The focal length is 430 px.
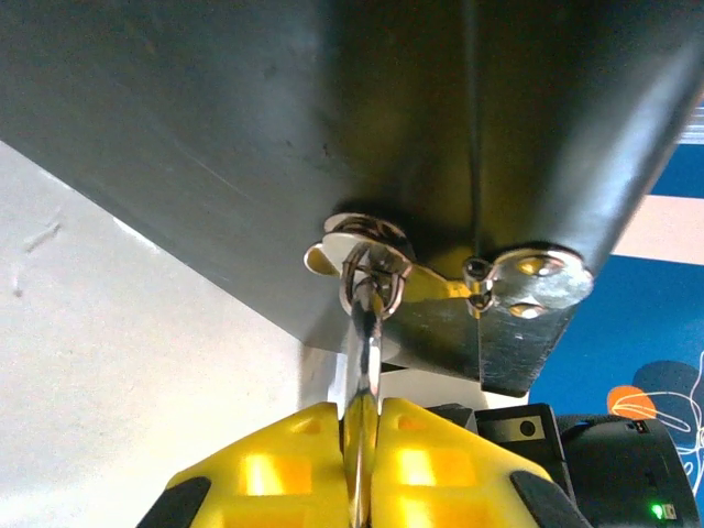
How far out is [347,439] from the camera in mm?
73

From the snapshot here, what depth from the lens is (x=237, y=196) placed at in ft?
0.231

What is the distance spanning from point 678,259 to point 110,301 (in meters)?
0.789

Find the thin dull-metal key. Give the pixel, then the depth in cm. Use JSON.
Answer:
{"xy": [363, 342], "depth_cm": 7.0}

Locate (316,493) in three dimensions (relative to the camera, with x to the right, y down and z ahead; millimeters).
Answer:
(-5, 31, 58)

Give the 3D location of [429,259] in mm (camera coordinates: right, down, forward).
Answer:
(13, -1, 74)

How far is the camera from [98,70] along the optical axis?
51 mm

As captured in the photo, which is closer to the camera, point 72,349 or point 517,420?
point 72,349

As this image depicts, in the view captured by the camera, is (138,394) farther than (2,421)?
Yes

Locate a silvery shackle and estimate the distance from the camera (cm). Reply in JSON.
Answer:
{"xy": [391, 265], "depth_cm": 7.2}

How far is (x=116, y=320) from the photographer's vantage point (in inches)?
3.63

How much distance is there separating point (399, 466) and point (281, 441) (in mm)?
20

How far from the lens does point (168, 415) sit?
111 mm

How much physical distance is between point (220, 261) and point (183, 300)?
0.056 feet

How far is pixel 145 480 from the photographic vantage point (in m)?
0.106

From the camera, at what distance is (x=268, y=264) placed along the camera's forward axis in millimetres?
96

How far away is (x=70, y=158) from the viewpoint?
0.073 metres

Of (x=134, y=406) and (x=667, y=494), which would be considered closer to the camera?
(x=134, y=406)

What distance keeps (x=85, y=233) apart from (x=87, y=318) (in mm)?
17
